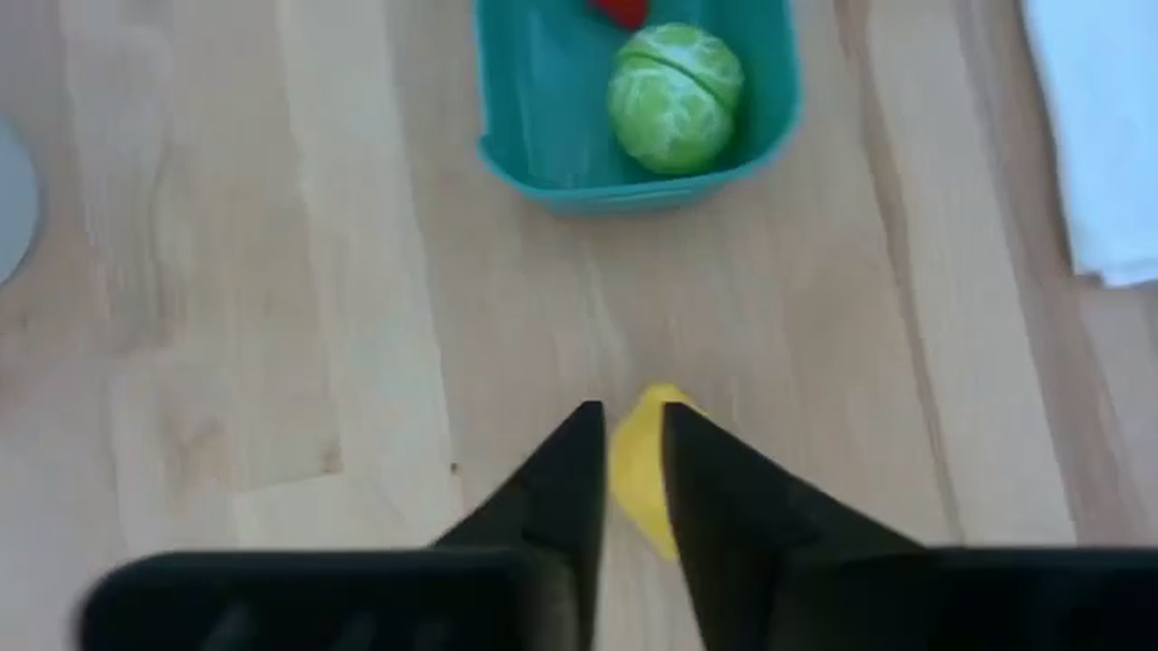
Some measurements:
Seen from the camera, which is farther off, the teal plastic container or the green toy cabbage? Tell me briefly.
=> The teal plastic container.
